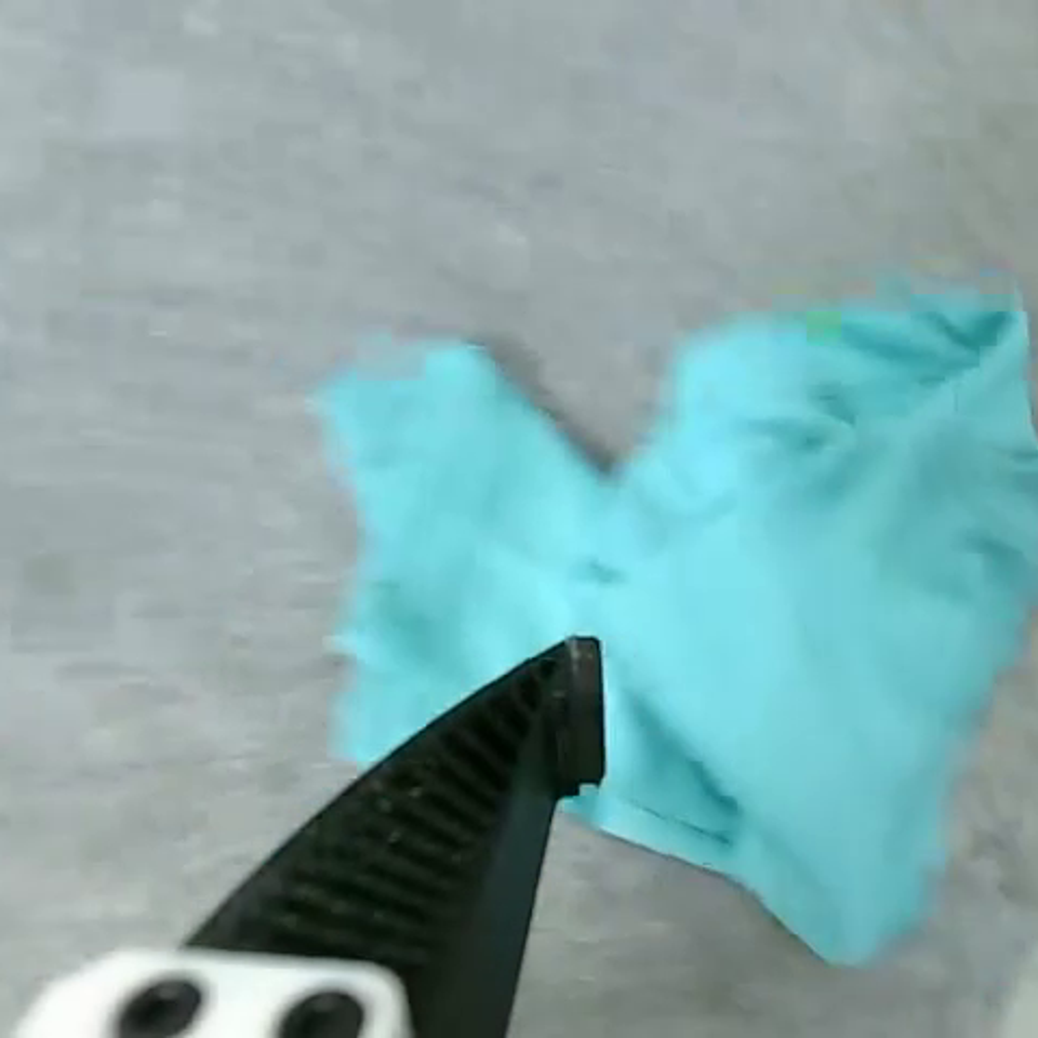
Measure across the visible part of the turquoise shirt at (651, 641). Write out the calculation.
Real size ≈ 20.0 cm
Edge pixels: (349, 658), (1027, 621)
Size in pixels = √((1027 − 349)² + (658 − 621)²) = 679 px
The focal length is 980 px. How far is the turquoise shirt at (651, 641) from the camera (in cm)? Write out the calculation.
Depth = focal length × real size / size in pixels = 980 × 20.0 / 679 = 28.9 cm
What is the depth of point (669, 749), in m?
0.28
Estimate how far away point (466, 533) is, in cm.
27.9
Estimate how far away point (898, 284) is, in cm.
29.9
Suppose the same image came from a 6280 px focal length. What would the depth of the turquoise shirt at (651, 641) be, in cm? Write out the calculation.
Depth = focal length × real size / size in pixels = 6280 × 20.0 / 679 = 185.0 cm
